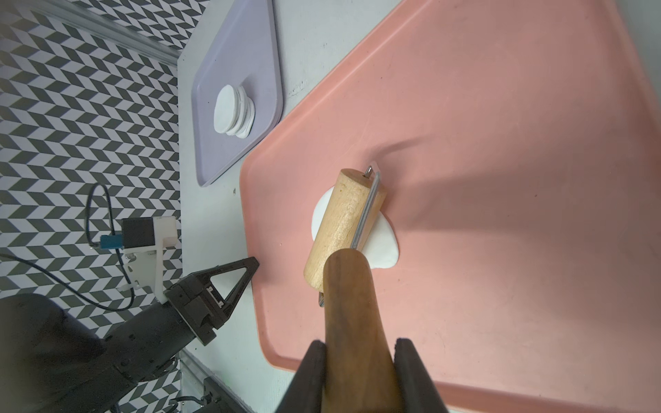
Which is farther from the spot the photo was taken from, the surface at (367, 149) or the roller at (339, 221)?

surface at (367, 149)

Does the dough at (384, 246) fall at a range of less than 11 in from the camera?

Yes

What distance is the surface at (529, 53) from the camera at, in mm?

138

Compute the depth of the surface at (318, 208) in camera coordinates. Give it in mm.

244

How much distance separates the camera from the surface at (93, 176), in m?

0.535

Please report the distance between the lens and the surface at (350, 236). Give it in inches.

7.1

